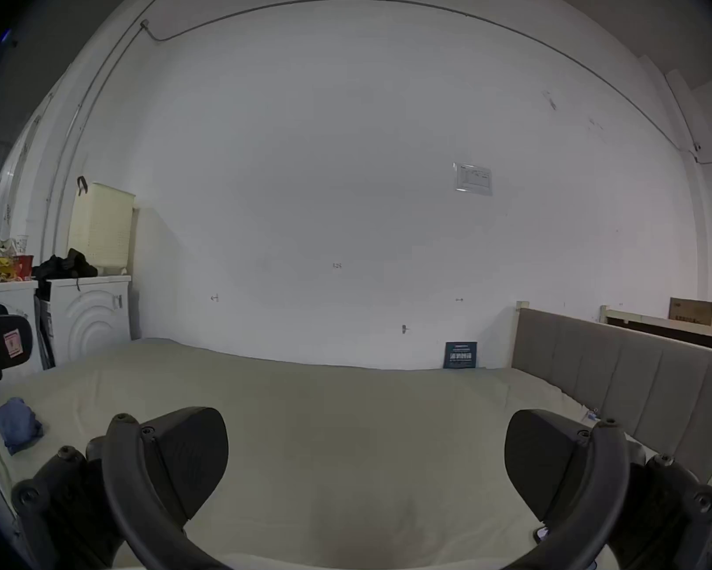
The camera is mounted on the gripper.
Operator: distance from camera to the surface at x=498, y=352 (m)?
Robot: 1.151
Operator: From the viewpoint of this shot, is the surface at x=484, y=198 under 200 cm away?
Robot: yes
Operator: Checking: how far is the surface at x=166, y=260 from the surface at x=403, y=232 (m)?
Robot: 1.328
